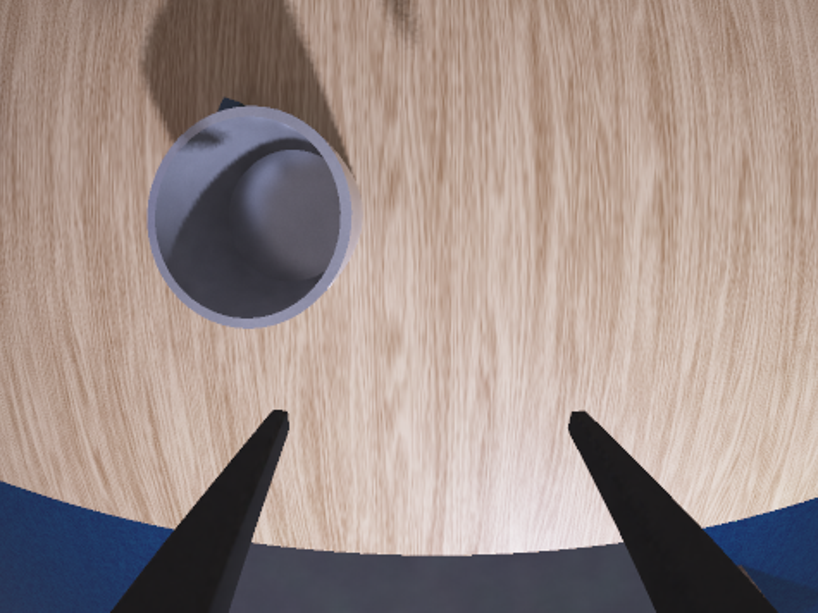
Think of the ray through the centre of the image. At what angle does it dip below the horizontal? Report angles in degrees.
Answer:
78
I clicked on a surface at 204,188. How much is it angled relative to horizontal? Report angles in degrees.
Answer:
85
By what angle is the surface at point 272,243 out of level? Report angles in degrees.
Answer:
0
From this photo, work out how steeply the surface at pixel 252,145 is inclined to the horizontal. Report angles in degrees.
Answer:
85
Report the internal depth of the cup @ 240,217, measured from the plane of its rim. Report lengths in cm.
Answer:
6
